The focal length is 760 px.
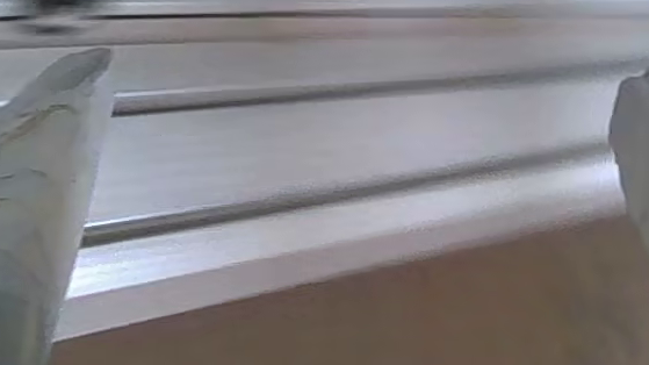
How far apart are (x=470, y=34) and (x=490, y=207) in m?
0.081

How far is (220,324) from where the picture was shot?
1.142ft

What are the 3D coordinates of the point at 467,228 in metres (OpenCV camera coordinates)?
(0.064, 0.020, 0.349)

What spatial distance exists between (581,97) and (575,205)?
0.056 meters

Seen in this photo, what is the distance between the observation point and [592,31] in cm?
40.0

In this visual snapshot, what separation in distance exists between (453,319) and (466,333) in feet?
0.042

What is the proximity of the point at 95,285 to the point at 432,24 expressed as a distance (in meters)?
0.183

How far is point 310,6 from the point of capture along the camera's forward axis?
0.986 feet

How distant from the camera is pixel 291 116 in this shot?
296mm

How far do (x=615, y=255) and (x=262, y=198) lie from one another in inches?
12.20

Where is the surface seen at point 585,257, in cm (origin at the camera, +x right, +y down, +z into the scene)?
(16.6, 4.7, 49.3)

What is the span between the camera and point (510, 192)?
14.34 inches

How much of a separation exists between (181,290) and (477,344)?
223mm

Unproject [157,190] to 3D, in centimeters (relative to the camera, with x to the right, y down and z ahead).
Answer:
(-5.9, 0.2, 26.6)

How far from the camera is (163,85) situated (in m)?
0.266

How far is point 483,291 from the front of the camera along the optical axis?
0.443 m

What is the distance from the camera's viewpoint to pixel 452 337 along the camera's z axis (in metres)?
0.429

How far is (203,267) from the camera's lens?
276 millimetres
